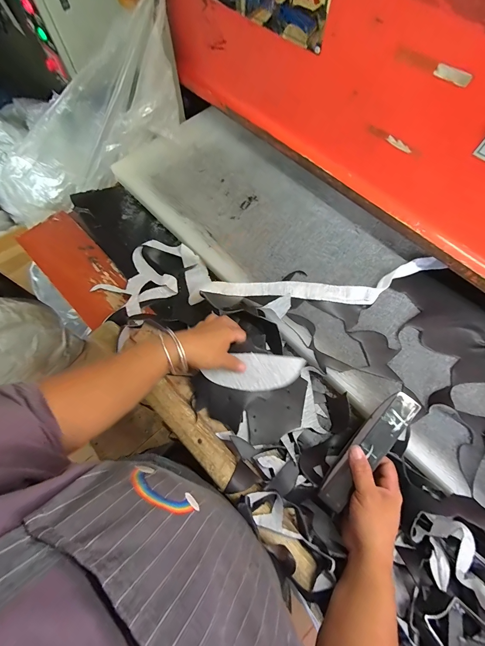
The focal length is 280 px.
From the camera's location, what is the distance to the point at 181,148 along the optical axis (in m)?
0.637

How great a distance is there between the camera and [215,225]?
1.856 ft

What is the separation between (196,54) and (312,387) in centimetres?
70.5

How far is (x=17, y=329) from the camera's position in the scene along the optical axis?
1.178m

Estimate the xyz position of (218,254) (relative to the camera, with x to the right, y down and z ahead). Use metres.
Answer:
(-0.046, -0.132, 0.547)

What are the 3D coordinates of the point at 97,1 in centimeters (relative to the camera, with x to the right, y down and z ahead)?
(-42.4, -94.0, 83.1)

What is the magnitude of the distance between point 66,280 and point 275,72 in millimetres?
536

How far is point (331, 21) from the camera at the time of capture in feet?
1.268

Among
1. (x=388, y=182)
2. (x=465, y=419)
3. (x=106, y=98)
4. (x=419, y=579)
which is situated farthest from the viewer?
(x=106, y=98)

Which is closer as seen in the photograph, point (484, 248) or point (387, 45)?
point (387, 45)

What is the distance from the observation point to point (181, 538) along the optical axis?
0.197m

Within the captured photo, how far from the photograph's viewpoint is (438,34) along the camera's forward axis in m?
0.319

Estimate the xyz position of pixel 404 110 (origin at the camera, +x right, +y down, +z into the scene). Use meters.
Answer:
(0.225, -0.296, 0.395)

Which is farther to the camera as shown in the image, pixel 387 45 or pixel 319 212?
pixel 319 212

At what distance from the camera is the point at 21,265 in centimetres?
117.1

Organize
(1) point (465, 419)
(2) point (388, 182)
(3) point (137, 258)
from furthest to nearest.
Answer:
(3) point (137, 258) > (2) point (388, 182) > (1) point (465, 419)

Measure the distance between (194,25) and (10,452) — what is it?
755 millimetres

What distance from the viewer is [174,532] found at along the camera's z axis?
19.8 cm

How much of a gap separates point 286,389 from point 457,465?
0.868 feet

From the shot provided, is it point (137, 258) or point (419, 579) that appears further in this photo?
point (137, 258)

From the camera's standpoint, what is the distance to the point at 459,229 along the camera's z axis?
0.444 metres

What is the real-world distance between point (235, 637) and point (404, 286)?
0.520 metres

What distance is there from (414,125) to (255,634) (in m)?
0.576
